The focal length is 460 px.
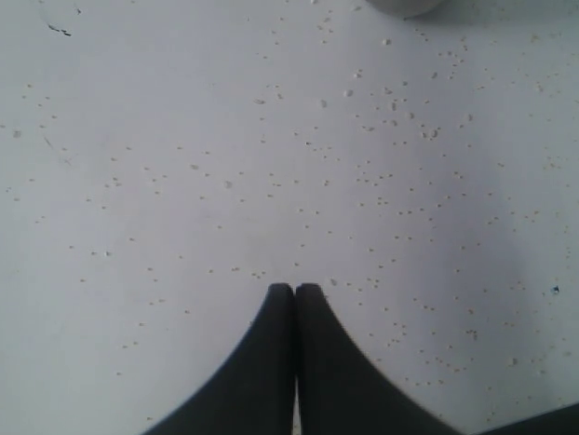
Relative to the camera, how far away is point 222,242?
0.287 metres

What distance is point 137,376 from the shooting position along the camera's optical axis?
0.277 meters

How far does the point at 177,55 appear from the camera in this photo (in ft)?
0.945

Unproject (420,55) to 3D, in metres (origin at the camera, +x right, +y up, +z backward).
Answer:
(0.089, 0.111, -0.310)

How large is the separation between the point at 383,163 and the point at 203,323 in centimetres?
15.4

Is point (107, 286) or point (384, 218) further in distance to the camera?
point (384, 218)

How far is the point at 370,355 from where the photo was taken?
0.296m

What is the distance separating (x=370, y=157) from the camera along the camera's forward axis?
30.3cm

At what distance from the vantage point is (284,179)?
0.965 ft

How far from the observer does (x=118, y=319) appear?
27.7 cm

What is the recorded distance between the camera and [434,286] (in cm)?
30.5

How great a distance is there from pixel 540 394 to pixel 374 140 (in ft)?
0.655

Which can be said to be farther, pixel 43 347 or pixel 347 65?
pixel 347 65

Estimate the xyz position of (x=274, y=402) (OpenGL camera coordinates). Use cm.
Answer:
(-0.2, -2.7, -6.9)

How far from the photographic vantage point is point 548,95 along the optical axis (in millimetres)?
321

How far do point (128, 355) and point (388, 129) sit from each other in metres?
0.216

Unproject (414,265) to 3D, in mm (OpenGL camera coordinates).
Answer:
(82, -32, -303)

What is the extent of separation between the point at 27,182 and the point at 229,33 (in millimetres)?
154

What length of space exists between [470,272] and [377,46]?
164 mm

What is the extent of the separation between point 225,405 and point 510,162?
30.3 cm

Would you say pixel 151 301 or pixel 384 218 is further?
pixel 384 218
